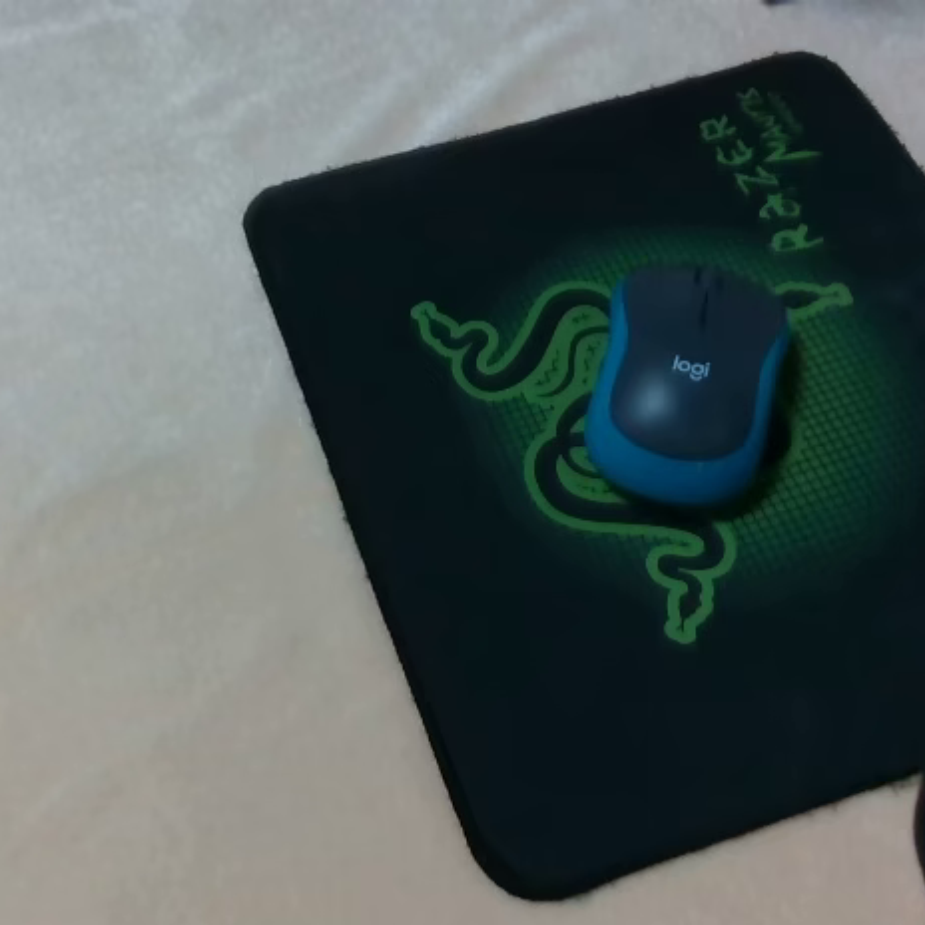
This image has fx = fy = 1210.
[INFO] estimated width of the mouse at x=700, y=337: 5.3 centimeters.
